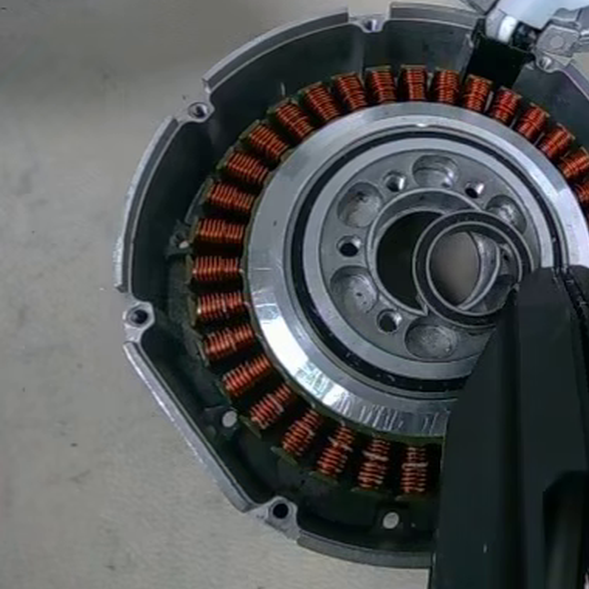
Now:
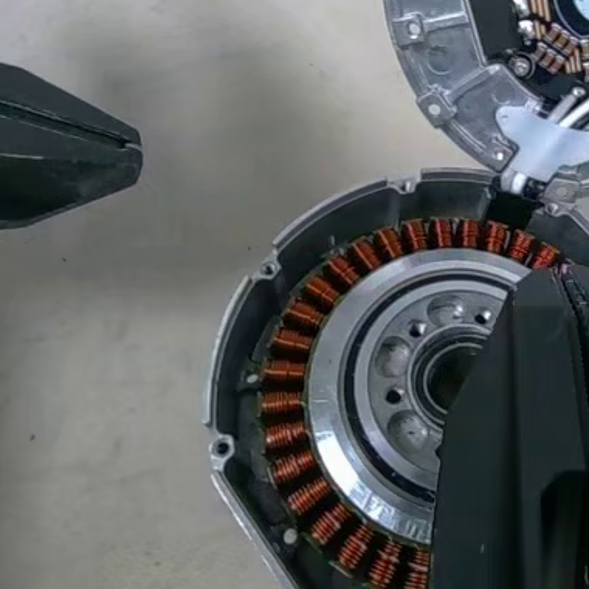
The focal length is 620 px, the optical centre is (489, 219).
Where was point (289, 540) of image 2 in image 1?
[227, 423]
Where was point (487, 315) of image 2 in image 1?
[456, 179]
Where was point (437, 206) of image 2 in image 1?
[409, 52]
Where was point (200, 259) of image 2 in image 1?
[123, 106]
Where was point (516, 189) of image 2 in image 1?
[504, 36]
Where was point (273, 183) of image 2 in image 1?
[213, 22]
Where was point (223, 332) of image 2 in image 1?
[140, 181]
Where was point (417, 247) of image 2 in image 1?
[383, 98]
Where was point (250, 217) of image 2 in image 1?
[184, 61]
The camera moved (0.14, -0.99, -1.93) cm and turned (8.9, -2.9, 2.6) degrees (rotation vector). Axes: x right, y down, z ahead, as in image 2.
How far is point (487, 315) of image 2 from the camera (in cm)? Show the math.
Match in image 1: (456, 179)
Lens distortion: small
Without the rotation = (456, 179) rotated by (-8.9, 2.9, -2.6) degrees = (488, 276)
Disparity in y = 276 - 315 = -39 px
Pixels from centre = 276 - 219 = 57 px
Depth = (focal length * move down - pixels from centre * move ahead) / disparity = (620 * (-0.99) - 57 * (-1.93)) / (-39) = (-613.8 - (-110.01)) / (-39) = -503.79 / (-39) = 12.9 cm
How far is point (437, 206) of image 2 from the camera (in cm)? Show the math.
Match in image 1: (409, 52)
Lens distortion: small
Without the rotation = (409, 52) rotated by (-8.9, 2.9, -2.6) degrees = (437, 155)
Disparity in y = 155 - 206 = -51 px
Pixels from centre = 155 - 219 = -64 px
Depth = (focal length * move down - pixels from centre * move ahead) / disparity = (620 * (-0.99) - (-64) * (-1.93)) / (-51) = (-613.8 - 123.52) / (-51) = -737.32 / (-51) = 14.5 cm
